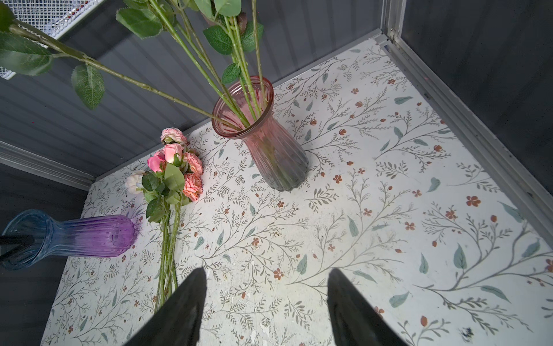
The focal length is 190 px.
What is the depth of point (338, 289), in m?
0.08
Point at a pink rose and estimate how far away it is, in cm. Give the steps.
Location: (193, 190)
Edge pixels: (192, 173), (192, 200)
Span in the image = 200 - 173 = 27 px
Physical span: about 6.8 cm
Depth = focal length * physical span / span in the image = 190 * 6.8 / 27 = 47.9 cm
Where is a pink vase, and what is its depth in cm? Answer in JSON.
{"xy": [279, 156], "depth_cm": 33.4}
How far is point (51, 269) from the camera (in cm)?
65.1
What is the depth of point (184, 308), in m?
0.07
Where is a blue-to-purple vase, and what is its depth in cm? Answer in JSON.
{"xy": [102, 236], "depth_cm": 45.2}
